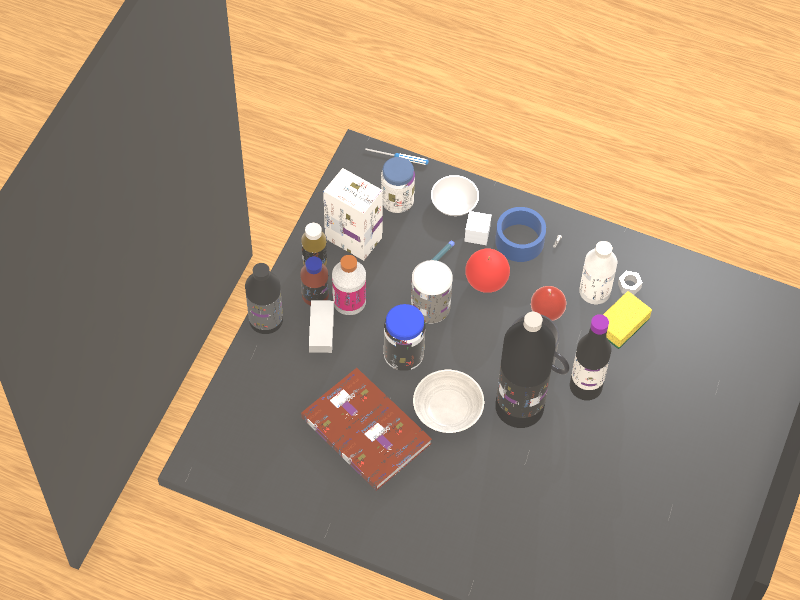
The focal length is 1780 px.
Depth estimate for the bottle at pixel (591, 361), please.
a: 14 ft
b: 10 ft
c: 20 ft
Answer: b
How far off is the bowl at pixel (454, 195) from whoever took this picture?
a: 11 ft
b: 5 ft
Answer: a
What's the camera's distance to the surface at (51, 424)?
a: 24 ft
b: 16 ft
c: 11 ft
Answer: c
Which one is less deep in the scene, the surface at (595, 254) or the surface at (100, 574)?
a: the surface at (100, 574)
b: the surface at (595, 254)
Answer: b
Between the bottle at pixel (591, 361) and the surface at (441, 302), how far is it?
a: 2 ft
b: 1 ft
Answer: b
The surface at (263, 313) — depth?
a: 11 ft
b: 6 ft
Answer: a
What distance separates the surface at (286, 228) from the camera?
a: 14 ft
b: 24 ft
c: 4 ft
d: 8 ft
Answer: a
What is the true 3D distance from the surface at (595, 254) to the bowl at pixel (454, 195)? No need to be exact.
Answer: 1 ft.
